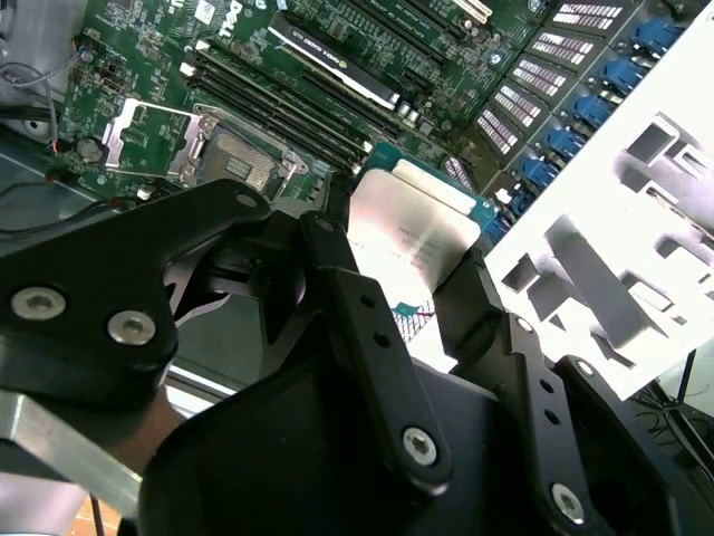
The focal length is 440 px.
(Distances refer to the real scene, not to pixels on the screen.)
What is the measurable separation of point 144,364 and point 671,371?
170.5 centimetres

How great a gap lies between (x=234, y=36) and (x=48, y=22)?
144 millimetres

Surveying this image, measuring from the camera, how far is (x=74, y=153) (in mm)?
371

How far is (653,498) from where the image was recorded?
84 mm

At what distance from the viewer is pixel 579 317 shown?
1.532 ft

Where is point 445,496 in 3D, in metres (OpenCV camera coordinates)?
(0.014, 0.035, 0.066)

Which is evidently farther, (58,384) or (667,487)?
(667,487)

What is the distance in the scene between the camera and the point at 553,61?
10.59 inches

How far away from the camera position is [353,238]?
0.473ft

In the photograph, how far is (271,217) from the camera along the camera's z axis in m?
0.114

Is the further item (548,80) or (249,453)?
(548,80)

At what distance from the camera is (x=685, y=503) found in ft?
0.272

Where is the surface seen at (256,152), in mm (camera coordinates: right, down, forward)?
(-83, -94, 364)

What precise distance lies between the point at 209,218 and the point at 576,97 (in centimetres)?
21.9

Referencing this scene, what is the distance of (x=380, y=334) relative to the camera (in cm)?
8.3

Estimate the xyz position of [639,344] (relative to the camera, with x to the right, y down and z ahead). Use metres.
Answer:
(0.198, 0.055, 0.304)

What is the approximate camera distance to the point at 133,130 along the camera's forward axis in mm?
360

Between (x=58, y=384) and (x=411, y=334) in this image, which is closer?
(x=58, y=384)

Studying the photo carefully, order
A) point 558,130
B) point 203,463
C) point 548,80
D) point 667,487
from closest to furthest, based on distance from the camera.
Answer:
point 203,463 → point 667,487 → point 558,130 → point 548,80

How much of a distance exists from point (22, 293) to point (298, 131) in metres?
0.313

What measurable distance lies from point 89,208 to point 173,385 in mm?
179

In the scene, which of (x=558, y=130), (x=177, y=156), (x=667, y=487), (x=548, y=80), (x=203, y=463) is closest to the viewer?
(x=203, y=463)
